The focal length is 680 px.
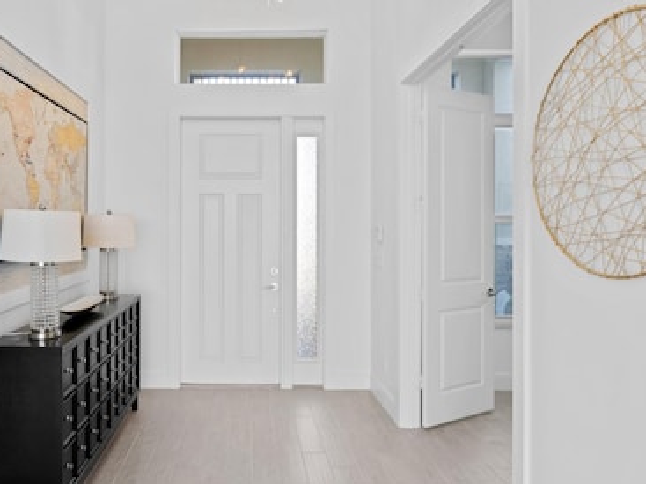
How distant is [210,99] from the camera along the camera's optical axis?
18.8 ft

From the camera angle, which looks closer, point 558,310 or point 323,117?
point 558,310

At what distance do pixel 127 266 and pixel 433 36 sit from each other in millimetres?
3225

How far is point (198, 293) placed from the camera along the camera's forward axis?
230 inches

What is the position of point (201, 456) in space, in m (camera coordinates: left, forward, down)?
(0.74, 4.13, 1.30)

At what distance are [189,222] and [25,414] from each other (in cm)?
304

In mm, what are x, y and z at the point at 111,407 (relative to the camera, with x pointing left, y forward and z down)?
(1290, 4085, 1009)

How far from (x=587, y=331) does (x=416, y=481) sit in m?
1.92

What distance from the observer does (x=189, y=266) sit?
5821 mm

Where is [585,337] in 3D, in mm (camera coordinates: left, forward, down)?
(-833, 2330, 301)

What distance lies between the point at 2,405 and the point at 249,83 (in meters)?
3.68

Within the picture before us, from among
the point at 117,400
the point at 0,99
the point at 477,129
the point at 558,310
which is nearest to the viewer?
the point at 558,310

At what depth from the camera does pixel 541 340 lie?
2635 mm

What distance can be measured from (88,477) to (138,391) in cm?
154

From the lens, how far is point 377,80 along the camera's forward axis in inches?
221

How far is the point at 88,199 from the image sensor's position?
515 centimetres

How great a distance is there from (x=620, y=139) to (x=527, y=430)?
46.8 inches

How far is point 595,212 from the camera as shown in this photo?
7.35 feet

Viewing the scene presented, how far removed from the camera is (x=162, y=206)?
5726 mm

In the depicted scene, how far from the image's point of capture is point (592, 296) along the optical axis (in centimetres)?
228

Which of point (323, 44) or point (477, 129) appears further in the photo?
point (323, 44)

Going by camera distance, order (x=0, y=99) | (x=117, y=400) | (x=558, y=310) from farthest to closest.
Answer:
(x=117, y=400)
(x=0, y=99)
(x=558, y=310)

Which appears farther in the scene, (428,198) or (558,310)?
(428,198)
